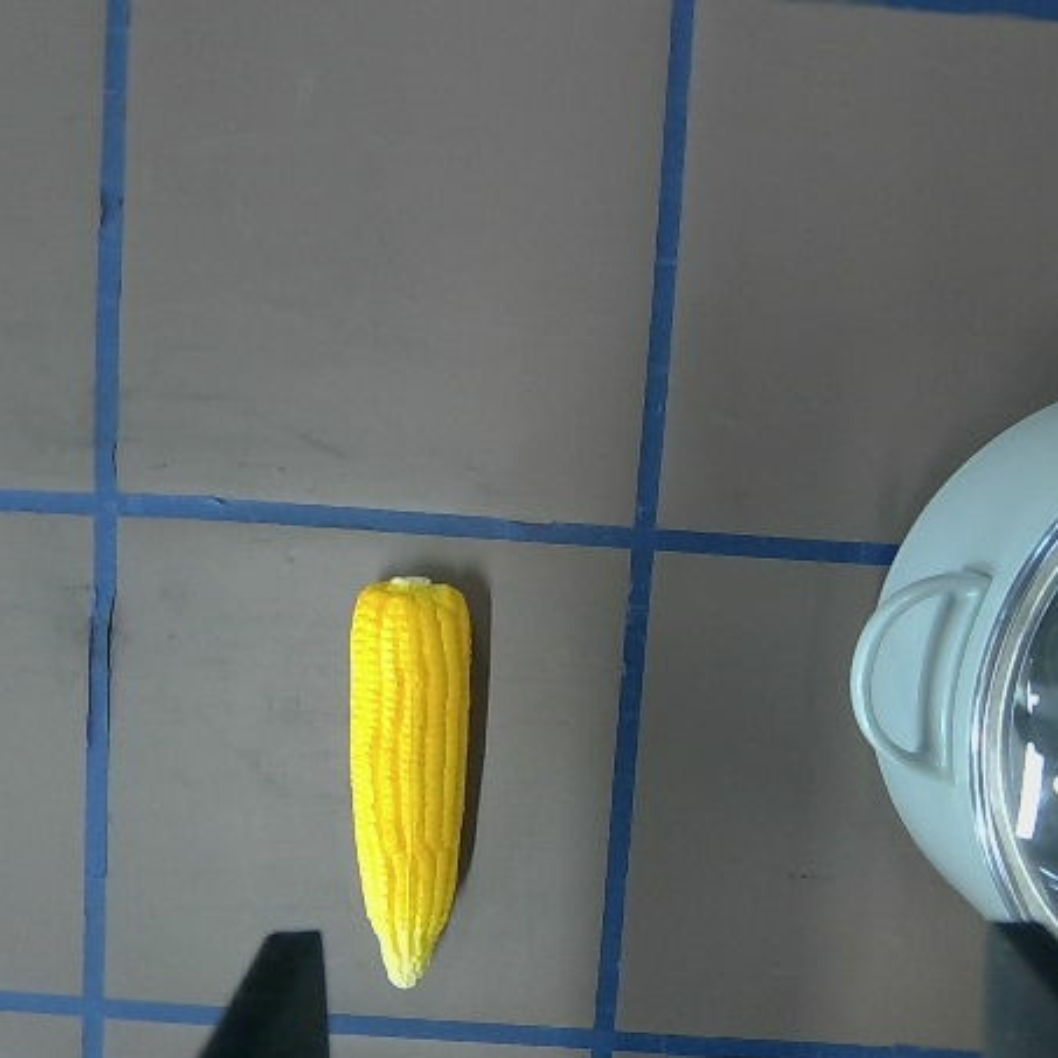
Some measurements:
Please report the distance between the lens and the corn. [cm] 44.2cm
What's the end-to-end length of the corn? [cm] 18.1cm
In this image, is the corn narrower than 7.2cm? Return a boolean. True
